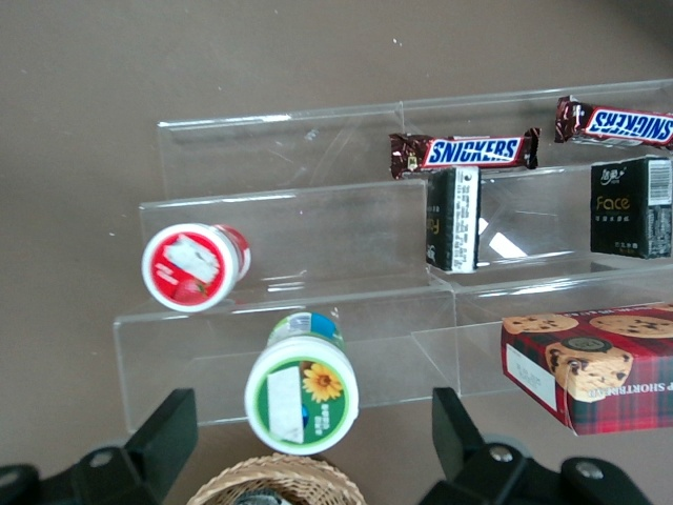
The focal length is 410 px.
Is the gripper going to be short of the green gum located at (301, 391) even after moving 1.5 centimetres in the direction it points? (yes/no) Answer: yes
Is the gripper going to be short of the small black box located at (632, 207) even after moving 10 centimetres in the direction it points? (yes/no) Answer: yes
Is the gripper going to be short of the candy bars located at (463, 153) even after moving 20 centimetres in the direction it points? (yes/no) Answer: yes
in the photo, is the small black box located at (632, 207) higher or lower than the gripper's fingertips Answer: higher
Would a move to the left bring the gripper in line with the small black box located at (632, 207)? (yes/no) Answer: no
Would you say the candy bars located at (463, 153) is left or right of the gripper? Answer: right
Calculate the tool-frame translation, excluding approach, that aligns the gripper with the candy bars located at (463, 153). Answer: right by 12.2 centimetres / up by 11.7 centimetres
